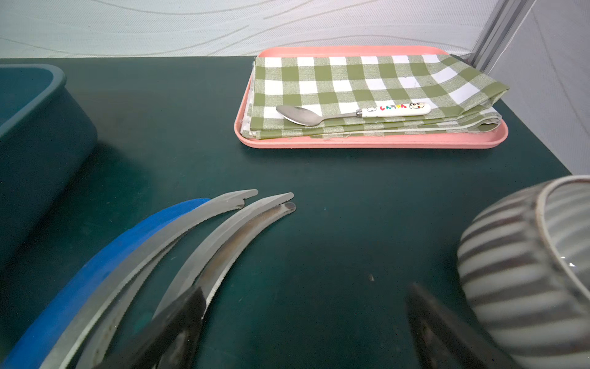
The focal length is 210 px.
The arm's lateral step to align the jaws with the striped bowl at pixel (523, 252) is 4 in right.
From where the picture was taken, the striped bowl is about 4 in away.
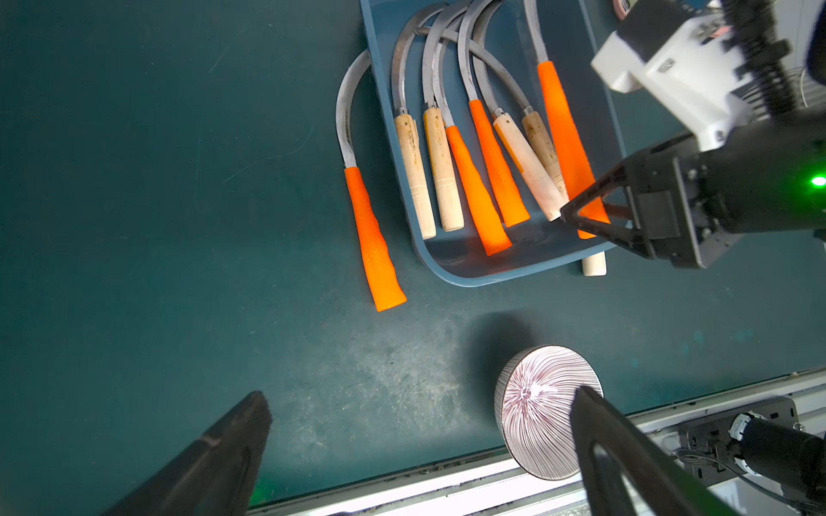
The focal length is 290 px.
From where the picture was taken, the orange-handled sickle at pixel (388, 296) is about 11 in away.
